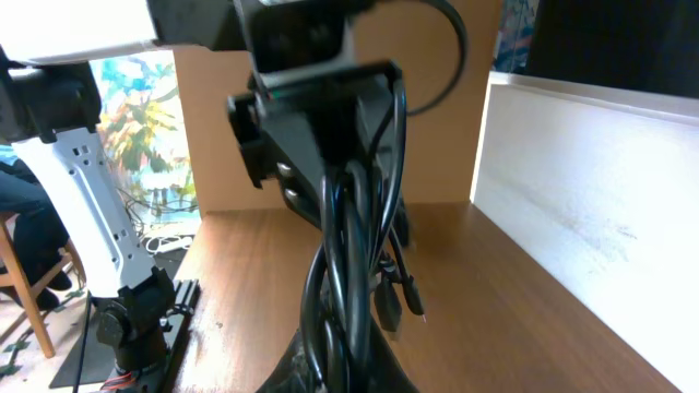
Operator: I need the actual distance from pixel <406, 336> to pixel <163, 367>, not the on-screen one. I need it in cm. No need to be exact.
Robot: 38 centimeters
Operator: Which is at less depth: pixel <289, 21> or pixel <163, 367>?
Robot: pixel <289, 21>
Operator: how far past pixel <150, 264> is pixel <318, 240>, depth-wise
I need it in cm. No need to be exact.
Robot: 42 centimeters
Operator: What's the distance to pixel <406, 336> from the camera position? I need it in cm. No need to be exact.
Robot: 60 centimeters
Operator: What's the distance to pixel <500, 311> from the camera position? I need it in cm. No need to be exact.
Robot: 66 centimeters
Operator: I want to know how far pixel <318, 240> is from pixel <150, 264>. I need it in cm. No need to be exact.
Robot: 46 centimeters
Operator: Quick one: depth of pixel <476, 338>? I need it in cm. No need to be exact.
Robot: 60 centimeters
